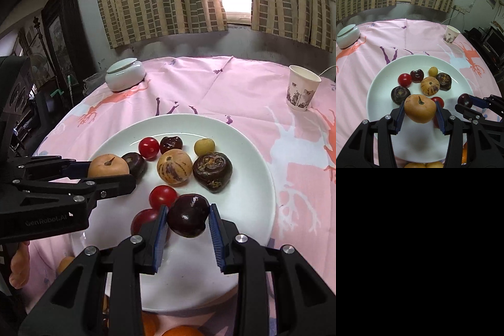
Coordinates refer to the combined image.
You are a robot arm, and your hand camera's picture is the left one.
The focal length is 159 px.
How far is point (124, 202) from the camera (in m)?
0.193
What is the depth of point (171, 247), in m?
0.153
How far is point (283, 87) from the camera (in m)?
0.312
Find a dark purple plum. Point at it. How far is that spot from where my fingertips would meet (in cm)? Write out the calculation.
Where the fingertips would meet: pixel (191, 212), depth ≈ 12.9 cm
Dark purple plum: pixel (188, 216), depth ≈ 10.2 cm
Forward = object depth - fingertip depth = 10.2 - 12.9 = -2.7 cm
Right of the fingertips ≈ -0.2 cm
Down from the fingertips ≈ -0.5 cm
Distance = √(forward² + right² + down²) = √((-2.7)² + (-0.2)² + (-0.5)²) = 2.8 cm
